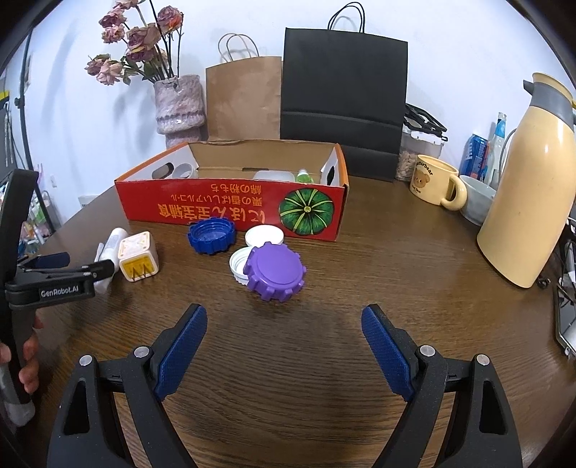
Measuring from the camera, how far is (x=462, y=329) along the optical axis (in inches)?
5.82

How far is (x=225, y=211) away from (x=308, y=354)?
6.97 inches

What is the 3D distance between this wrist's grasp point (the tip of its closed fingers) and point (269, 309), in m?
0.054

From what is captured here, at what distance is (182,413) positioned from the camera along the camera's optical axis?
0.103 m

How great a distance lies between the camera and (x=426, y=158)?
1.211 ft

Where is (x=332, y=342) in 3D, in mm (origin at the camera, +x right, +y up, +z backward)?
(36, -74, -154)

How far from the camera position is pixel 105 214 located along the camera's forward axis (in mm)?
313

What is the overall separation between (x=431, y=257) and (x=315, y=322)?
0.574 ft

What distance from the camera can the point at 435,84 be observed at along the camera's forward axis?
34.4cm

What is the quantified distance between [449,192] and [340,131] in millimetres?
247

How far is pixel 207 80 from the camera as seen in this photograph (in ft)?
1.383

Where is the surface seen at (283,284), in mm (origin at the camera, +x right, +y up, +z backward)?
(-1, -32, -173)

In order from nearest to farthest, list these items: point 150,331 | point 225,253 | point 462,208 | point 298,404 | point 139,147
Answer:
point 298,404 < point 150,331 < point 225,253 < point 462,208 < point 139,147

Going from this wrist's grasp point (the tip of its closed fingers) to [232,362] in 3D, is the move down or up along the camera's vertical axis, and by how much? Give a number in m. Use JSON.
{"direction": "down", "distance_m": 0.048}

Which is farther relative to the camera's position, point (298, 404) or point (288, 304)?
point (288, 304)

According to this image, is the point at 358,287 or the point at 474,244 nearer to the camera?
the point at 358,287

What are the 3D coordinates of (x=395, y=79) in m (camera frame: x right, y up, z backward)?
(0.213, 0.318, -0.297)

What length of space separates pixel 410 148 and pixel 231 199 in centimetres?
38.7

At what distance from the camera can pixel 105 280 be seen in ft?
0.534

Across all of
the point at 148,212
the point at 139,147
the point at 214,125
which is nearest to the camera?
the point at 148,212

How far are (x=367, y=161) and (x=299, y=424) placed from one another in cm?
44.9

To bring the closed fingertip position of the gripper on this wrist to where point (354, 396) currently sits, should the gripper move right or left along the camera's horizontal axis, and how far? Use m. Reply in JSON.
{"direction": "right", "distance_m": 0.046}

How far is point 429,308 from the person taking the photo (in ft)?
0.563

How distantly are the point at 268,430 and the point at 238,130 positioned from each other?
0.536m

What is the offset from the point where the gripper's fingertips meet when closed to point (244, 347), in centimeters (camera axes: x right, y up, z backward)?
(-3.1, -4.0, -2.0)

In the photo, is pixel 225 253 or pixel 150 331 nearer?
pixel 150 331

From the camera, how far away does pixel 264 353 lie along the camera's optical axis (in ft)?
0.479
